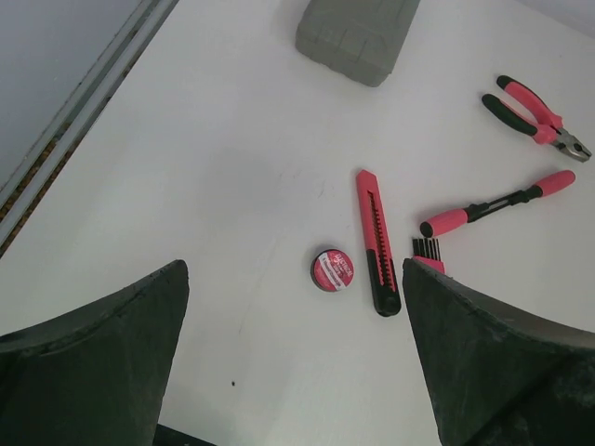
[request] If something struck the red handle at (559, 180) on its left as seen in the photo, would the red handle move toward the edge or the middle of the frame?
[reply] the edge
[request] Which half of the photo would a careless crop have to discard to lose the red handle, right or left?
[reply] right
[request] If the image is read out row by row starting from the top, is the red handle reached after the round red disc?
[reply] no
